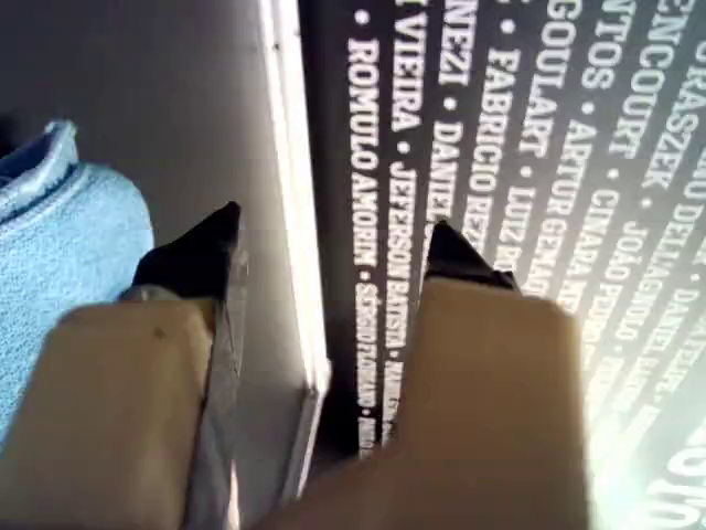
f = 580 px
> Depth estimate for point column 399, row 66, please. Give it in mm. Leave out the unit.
555
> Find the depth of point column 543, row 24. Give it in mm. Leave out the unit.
505
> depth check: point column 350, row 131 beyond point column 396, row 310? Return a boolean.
False
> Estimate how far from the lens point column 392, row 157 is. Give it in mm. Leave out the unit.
631
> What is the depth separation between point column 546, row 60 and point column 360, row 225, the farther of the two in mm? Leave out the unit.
186
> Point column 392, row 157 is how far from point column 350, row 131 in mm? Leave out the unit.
54
